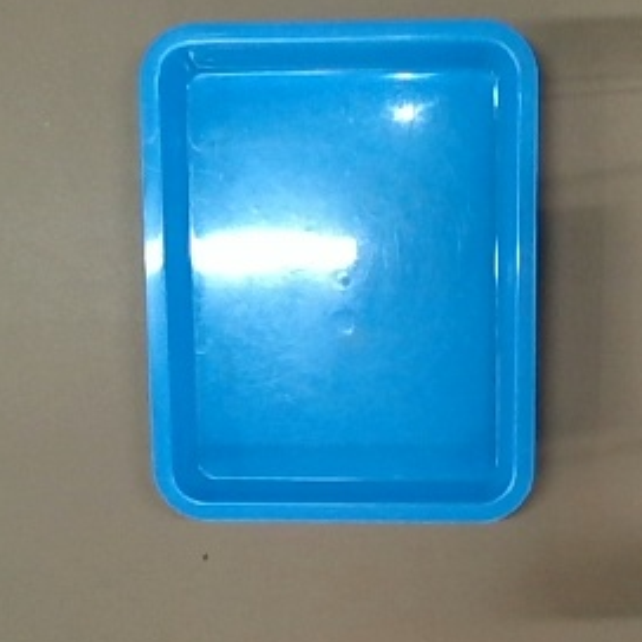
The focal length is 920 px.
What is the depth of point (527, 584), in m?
0.663
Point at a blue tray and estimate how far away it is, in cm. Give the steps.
Pixel: (341, 171)
Edge pixels: (338, 24), (338, 518)
Size in the image = 518 − 24 = 494 px
Real size ≈ 32.6 cm
Distance = focal length × real size ÷ size in the image = 920 × 32.6 ÷ 494 = 60.7 cm
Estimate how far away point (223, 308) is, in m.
0.643
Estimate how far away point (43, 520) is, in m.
0.666
